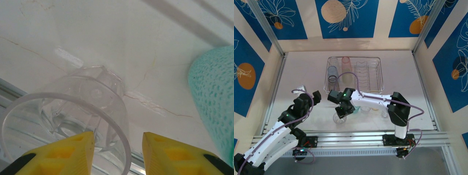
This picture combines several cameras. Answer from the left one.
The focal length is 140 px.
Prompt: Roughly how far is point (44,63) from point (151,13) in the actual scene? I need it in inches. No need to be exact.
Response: Approximately 5 in

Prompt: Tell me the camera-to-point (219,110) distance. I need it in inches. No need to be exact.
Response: Approximately 3 in

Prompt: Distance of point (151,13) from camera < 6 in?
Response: Yes

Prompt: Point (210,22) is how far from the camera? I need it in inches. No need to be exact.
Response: Approximately 5 in

